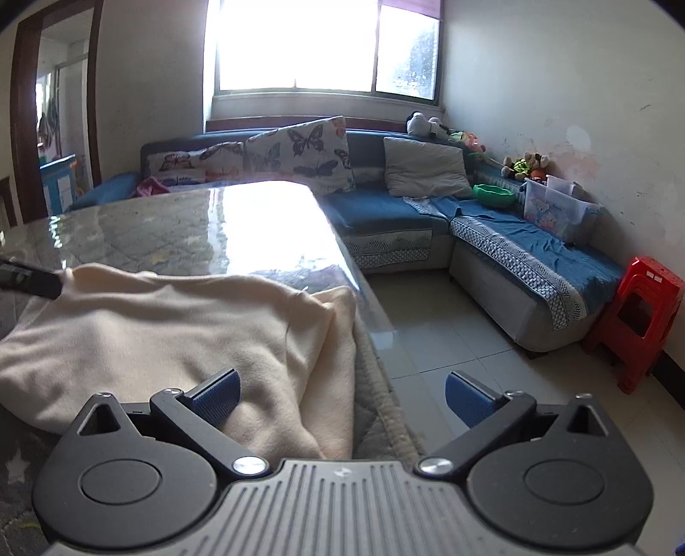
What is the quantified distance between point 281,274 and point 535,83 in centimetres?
230.2

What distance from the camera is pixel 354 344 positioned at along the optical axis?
0.203 metres

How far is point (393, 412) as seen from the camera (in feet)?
0.556

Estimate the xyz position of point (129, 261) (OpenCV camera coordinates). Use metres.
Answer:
(-0.246, -0.039, 0.306)

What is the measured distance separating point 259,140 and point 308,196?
142.2 centimetres

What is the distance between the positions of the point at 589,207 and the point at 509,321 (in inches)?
31.15

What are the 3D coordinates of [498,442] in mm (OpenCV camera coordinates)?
(38, 36, 64)

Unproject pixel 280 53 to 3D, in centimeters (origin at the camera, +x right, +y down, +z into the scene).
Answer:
(-53.3, -207.1, 210.6)

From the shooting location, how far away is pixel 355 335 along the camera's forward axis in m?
0.226

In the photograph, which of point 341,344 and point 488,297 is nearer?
point 341,344

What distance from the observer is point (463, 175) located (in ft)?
6.568

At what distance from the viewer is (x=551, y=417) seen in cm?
7.3

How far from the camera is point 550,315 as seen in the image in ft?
3.401

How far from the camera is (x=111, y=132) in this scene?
147.0 cm

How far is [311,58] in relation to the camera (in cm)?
219.8

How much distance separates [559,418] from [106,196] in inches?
65.70

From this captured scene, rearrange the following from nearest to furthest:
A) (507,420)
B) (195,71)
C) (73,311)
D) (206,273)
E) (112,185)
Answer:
(507,420) → (73,311) → (206,273) → (112,185) → (195,71)

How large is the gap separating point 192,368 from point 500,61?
2.728 meters

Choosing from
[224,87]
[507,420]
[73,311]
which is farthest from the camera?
[224,87]

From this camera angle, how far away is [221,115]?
2.172 meters

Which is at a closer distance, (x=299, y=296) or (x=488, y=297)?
(x=299, y=296)

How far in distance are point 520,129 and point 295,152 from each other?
1583mm

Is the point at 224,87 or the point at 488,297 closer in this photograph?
the point at 488,297
